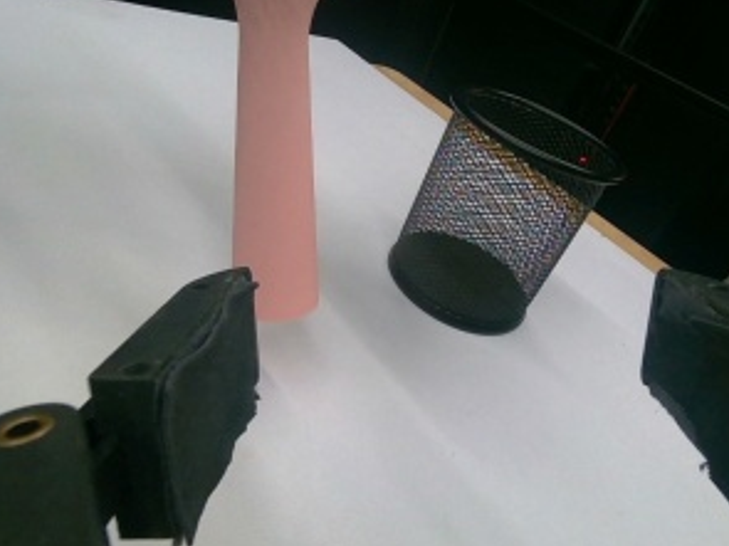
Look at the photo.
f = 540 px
the point at (307, 411) distance from viewpoint: 200 mm
the point at (690, 109) depth beyond the point at (307, 258): 809 mm
the point at (45, 329) or the point at (656, 231) farther away: The point at (656, 231)
